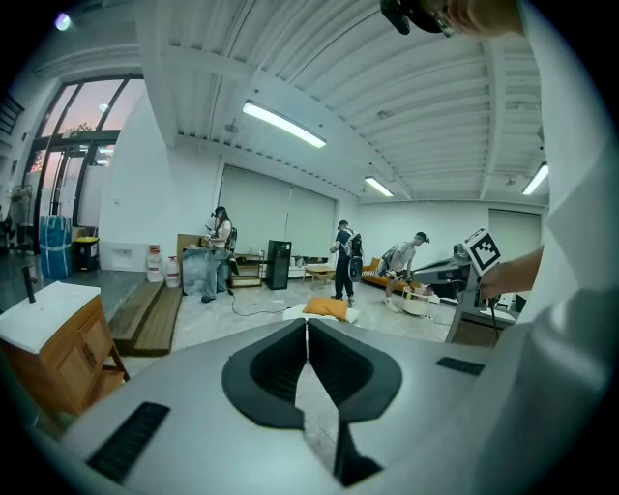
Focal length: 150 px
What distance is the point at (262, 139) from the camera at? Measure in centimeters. 235.3 centimeters
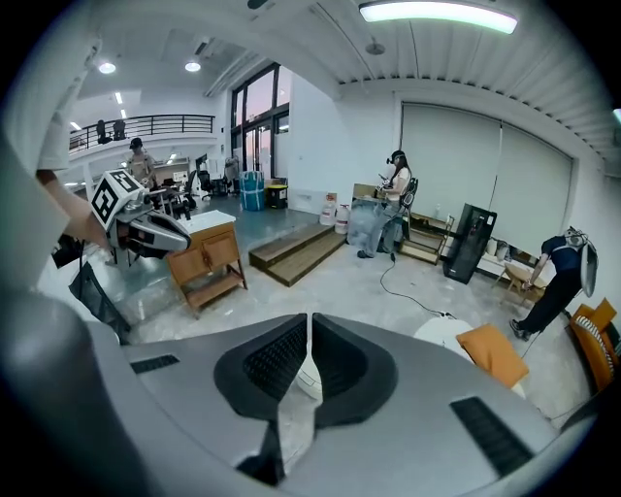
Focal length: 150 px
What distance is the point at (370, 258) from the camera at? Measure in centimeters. 209.8 centimeters
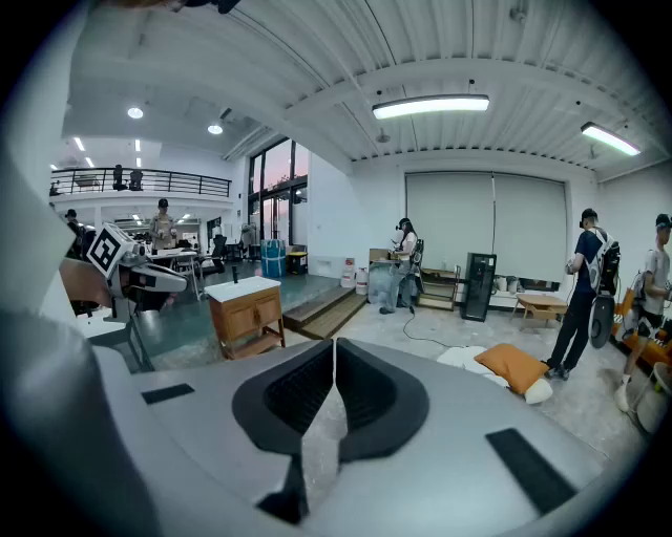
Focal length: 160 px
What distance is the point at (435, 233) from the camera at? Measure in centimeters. 278.8 centimeters
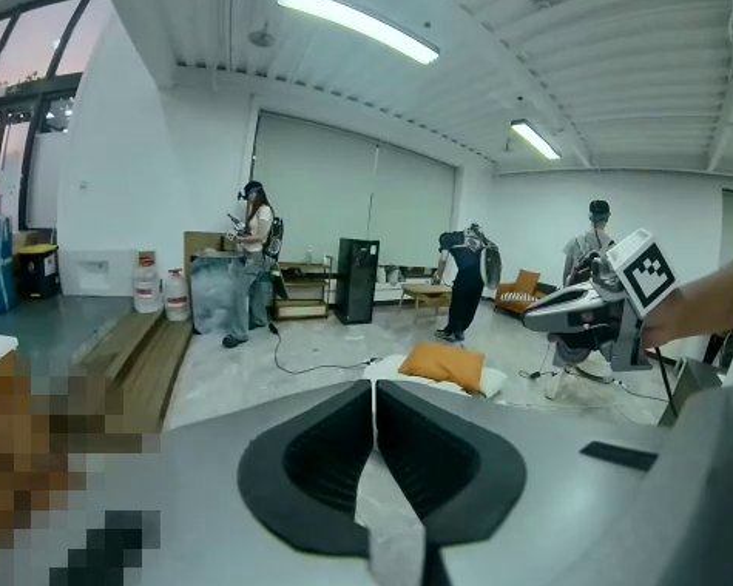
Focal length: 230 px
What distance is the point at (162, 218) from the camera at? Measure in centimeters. 205.1 centimeters
